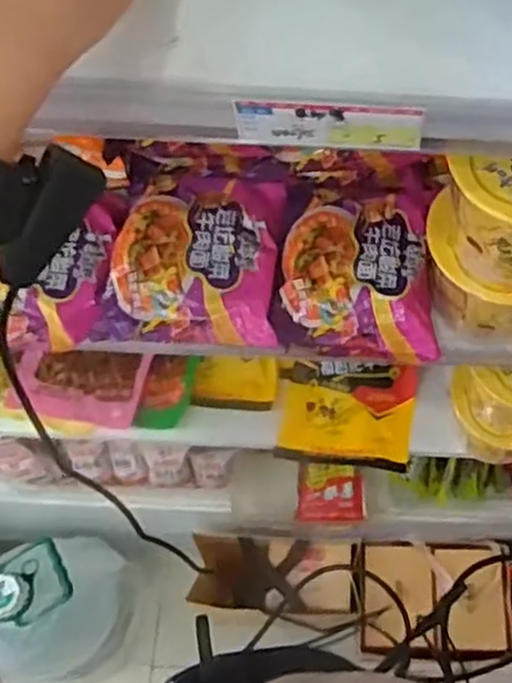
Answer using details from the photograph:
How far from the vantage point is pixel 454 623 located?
128.7 cm

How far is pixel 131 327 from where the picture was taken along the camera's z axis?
25.85 inches

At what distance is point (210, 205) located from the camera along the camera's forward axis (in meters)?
0.668

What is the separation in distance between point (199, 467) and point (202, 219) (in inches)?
23.66

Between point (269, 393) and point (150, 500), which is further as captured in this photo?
point (150, 500)

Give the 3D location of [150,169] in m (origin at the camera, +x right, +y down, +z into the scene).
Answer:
(-0.092, -0.156, 0.705)

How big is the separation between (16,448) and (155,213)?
2.088 ft

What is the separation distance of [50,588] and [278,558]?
1.192 ft

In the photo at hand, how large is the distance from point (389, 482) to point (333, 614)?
324mm

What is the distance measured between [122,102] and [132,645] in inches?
50.46

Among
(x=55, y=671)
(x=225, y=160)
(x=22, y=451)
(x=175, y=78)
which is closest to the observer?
(x=175, y=78)

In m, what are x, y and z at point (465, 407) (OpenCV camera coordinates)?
(0.236, 0.073, 0.843)

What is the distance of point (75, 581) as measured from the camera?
1.323m

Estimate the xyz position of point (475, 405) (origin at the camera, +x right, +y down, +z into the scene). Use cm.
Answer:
(24.6, 7.0, 83.6)

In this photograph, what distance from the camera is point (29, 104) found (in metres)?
0.356

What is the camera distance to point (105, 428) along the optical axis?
1.002m

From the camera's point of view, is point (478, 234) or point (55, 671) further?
point (55, 671)

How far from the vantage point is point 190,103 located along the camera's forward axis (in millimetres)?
446

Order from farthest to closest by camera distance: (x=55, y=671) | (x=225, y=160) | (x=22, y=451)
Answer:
(x=55, y=671) > (x=22, y=451) > (x=225, y=160)

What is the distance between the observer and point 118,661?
1496mm

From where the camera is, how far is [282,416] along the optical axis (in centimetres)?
94.7

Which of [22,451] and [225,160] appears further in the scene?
[22,451]

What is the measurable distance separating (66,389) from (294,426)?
0.945 feet
